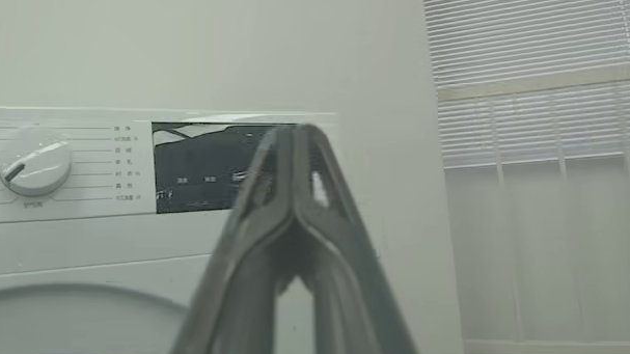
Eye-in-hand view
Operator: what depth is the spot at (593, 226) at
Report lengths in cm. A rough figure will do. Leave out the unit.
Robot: 160
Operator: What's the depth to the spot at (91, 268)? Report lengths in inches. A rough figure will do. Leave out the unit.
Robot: 17
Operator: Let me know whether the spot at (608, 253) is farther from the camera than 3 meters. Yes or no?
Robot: no
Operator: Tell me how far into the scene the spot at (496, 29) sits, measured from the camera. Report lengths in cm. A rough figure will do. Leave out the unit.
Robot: 155
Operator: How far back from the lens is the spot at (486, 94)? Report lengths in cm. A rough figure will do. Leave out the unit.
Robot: 160
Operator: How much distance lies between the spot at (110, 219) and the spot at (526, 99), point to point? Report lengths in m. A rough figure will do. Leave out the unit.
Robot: 1.45
